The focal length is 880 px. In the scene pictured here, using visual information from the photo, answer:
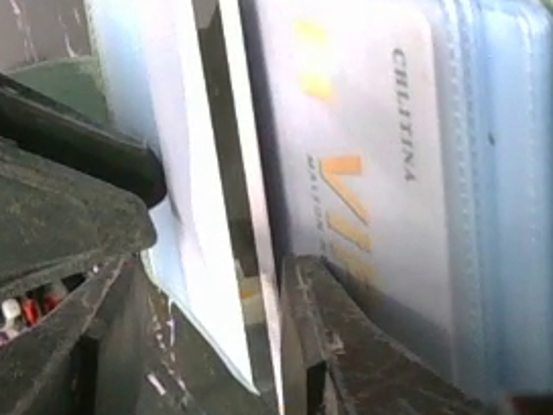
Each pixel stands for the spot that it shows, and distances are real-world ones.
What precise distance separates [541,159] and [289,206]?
0.187 ft

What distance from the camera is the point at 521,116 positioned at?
98 mm

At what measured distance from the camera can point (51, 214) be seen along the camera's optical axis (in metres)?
0.180

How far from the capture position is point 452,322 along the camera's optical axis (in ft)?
0.393

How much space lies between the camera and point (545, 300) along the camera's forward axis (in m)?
0.106

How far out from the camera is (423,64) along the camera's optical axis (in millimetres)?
106

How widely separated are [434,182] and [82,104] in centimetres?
14.6

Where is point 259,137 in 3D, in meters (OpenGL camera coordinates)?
(-0.003, 0.012, -0.149)

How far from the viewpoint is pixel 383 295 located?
0.131 m

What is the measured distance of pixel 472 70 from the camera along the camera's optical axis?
10.1 centimetres

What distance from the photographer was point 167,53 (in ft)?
0.549

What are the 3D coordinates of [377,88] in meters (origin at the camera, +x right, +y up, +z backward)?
(0.013, 0.016, -0.115)

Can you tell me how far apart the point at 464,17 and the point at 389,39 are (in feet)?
0.042

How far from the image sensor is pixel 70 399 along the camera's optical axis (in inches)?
3.90

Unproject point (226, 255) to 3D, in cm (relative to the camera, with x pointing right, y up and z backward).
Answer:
(-1.0, -0.9, -16.8)
